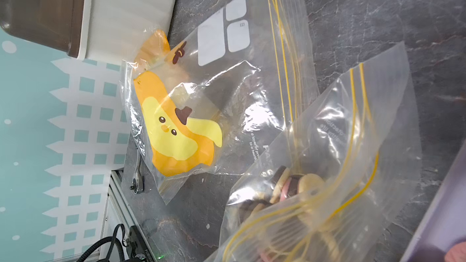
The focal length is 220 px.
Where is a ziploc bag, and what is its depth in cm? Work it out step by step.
Location: (212, 102)
Opposite edges: (194, 30), (270, 143)
Apparent size = sqrt((270 - 194)^2 + (143 - 30)^2) = 136 px
Real size ≈ 12.7 cm
Depth = focal length * real size / apparent size = 220 * 12.7 / 136 = 20.5 cm
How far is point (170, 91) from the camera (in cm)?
23.4
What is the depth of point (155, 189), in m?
0.435
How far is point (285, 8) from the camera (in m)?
0.183
